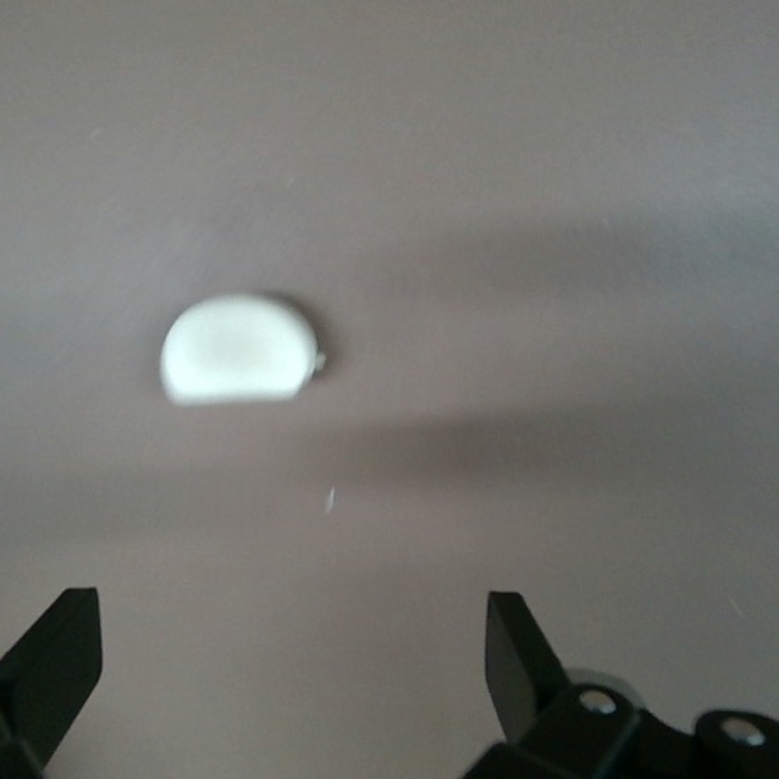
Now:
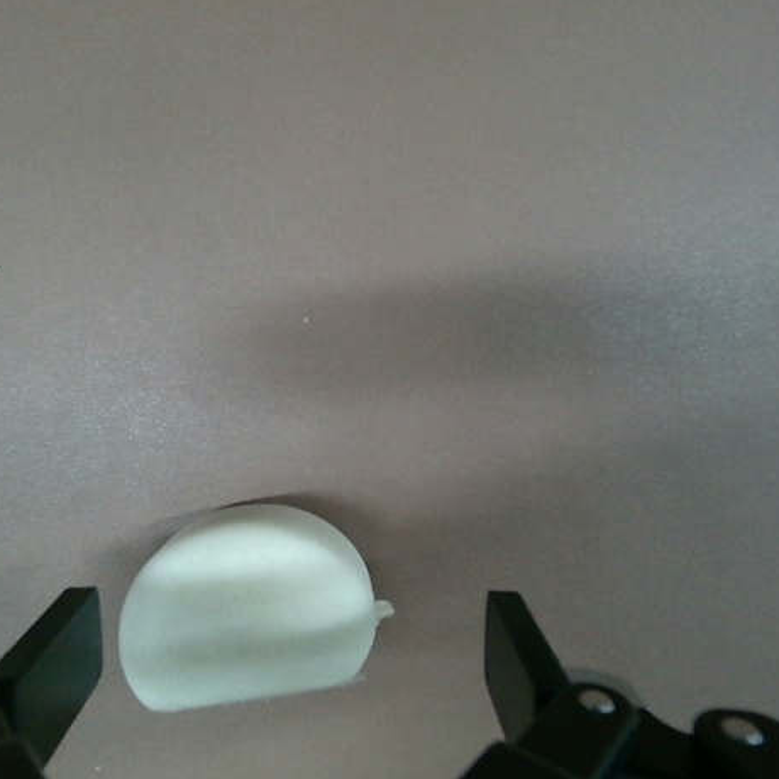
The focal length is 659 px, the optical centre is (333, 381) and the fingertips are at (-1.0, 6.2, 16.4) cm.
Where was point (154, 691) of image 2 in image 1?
[177, 382]
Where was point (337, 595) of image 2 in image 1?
[289, 348]
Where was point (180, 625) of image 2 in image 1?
[196, 353]
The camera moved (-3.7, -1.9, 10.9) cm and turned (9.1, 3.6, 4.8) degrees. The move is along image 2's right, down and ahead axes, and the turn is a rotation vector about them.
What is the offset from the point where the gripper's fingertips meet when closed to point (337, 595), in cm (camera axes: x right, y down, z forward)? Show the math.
Match in image 1: (289, 348)
Lens distortion: small
With the camera's turn undone = (289, 348) rotated by (-9.1, -3.6, -4.8) degrees = (249, 459)
Shift in y = 459 − 595 = -136 px
Pixels from centre = 459 − 381 = 78 px
Depth = (focal length × move down − pixels from centre × move ahead) ÷ shift = (659 × (-1.9) − 78 × 10.9) ÷ (-136) = (-1252.1 − 850.2) ÷ (-136) = -2102.3 ÷ (-136) = 15.5 cm
Right of the camera = (x − centre x) × depth ÷ focal length = (337 − 333) × 15.5 ÷ 659 = 0.1 cm
Down from the camera = (y − centre y) × depth ÷ focal length = (595 − 381) × 15.5 ÷ 659 = 5.0 cm
From the fingertips = (right, down, depth) − fingertips = (0.1, 5.0, 15.5) − (-1.0, 6.2, 16.4) = (1.1, -1.2, -0.9) cm
Between the fingers? maybe
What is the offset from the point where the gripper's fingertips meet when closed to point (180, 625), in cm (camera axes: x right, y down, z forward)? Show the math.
Match in image 1: (196, 353)
Lens distortion: small
With the camera's turn undone = (196, 353) rotated by (-9.1, -3.6, -4.8) degrees = (153, 472)
Shift in y = 472 − 625 = -153 px
Pixels from centre = 472 − 381 = 91 px
Depth = (focal length × move down − pixels from centre × move ahead) ÷ shift = (659 × (-1.9) − 91 × 10.9) ÷ (-153) = (-1252.1 − 991.9) ÷ (-153) = -2244 ÷ (-153) = 14.7 cm
Right of the camera = (x − centre x) × depth ÷ focal length = (180 − 333) × 14.7 ÷ 659 = -3.4 cm
Down from the camera = (y − centre y) × depth ÷ focal length = (625 − 381) × 14.7 ÷ 659 = 5.4 cm
From the fingertips = (right, down, depth) − fingertips = (-3.4, 5.4, 14.7) − (-1.0, 6.2, 16.4) = (-2.4, -0.8, -1.7) cm
Between the fingers? maybe
